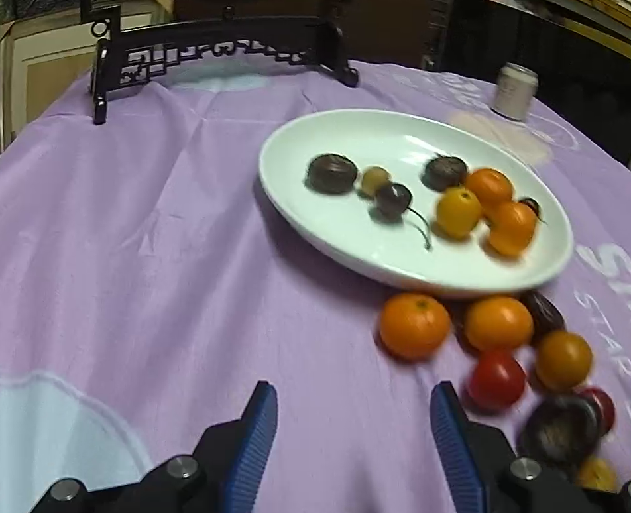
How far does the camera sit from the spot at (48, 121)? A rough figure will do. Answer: 42 centimetres.
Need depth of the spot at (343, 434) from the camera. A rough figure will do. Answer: 18 centimetres.
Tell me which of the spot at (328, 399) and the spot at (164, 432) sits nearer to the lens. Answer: The spot at (164, 432).
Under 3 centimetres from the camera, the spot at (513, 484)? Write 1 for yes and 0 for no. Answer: 0
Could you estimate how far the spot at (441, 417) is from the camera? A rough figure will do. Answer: 10 centimetres.
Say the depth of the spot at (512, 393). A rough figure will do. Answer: 18 centimetres.
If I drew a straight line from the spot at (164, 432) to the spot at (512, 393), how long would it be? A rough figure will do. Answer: 17 centimetres.
